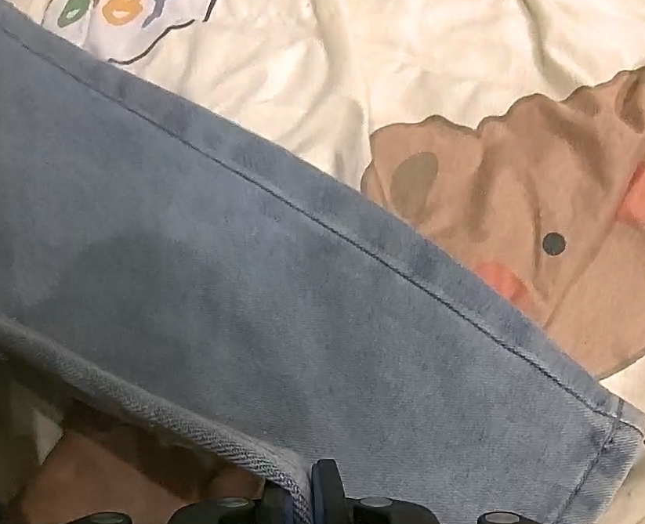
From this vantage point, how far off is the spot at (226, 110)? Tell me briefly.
Maybe 32cm.
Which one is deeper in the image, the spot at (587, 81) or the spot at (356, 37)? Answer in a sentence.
The spot at (356, 37) is farther.
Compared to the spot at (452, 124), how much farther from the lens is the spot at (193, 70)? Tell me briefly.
Around 5cm deeper.
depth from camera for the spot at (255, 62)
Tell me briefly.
33cm from the camera.
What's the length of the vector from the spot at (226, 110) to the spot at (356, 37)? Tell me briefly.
Somewhere around 9cm.
